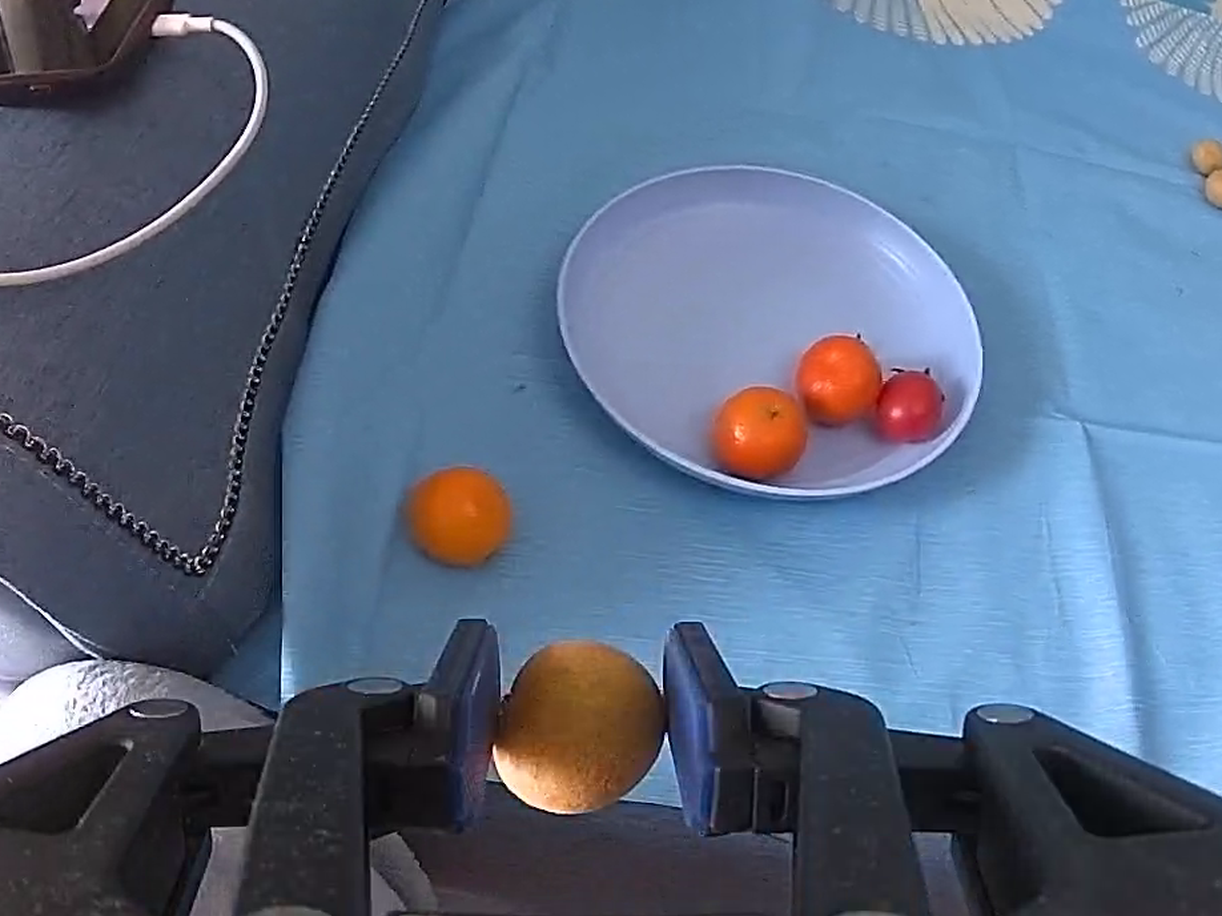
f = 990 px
1. Would a person carrying the pale lavender shallow plastic bowl at [691, 293] over to the blue cloth at [1194, 467] have to move it toward the right or the left side of the photo?
Right
2. Considering only width, is the pale lavender shallow plastic bowl at [691, 293] too wide to pass between fingers opened to 17 inches?
No
3. Up or down in the image: which way must the blue cloth at [1194, 467] move to reach the pale lavender shallow plastic bowl at [691, 293]?
Up
